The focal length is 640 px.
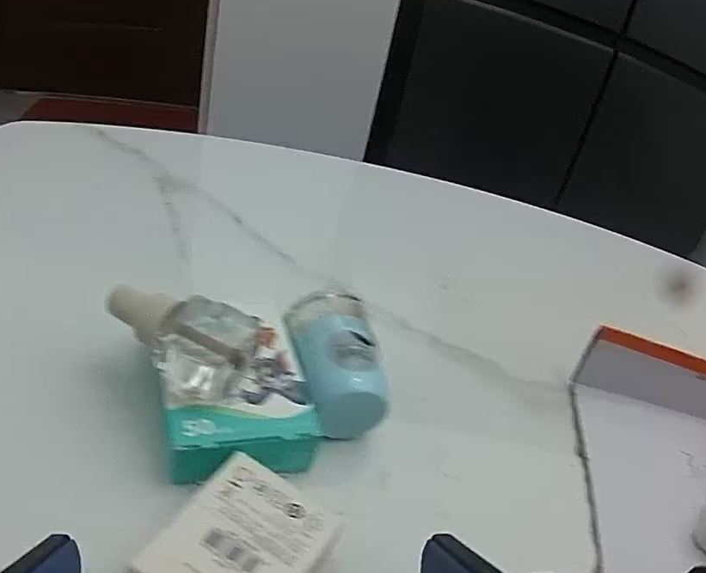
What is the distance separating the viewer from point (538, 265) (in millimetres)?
521

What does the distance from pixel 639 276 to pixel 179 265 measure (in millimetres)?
408

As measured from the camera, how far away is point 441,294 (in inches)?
17.90

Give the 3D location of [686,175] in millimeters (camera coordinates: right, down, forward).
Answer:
(784, -286, 1352)

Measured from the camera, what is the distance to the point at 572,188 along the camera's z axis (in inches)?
55.33

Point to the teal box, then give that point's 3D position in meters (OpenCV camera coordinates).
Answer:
[233, 432], at (-0.053, 0.065, 0.278)

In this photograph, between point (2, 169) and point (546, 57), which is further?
point (546, 57)

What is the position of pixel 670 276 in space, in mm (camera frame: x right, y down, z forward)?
(315, -22, 584)

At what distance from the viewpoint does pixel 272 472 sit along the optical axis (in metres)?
0.270

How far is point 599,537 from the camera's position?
31.6 cm

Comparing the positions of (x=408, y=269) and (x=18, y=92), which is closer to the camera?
(x=408, y=269)

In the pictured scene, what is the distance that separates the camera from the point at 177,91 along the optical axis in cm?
217.7

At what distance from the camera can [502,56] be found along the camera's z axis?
123.8cm

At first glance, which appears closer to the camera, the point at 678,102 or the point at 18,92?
the point at 678,102

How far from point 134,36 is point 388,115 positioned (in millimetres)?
1203

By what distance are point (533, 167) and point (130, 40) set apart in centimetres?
146.8

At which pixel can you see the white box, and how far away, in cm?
(237,570), 23.0 cm

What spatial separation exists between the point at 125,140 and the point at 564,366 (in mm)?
404

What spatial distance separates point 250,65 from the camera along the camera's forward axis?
4.098ft
